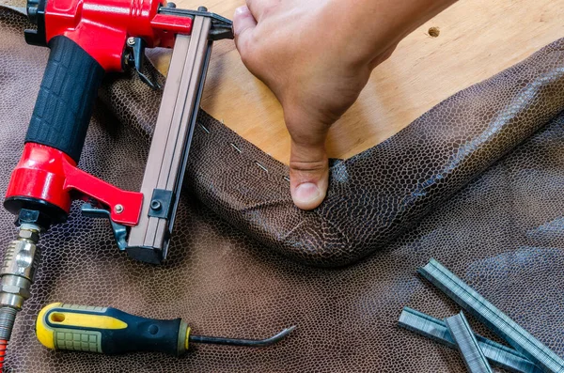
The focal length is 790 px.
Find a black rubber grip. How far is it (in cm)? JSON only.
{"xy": [66, 98], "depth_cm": 59.3}
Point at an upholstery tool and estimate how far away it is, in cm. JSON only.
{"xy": [122, 333], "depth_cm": 55.8}
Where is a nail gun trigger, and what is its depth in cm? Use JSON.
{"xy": [139, 60], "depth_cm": 61.9}
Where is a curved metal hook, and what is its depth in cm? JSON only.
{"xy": [242, 341], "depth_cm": 57.3}
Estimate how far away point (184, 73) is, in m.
0.619
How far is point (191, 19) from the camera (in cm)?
63.1
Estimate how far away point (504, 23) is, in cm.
65.9
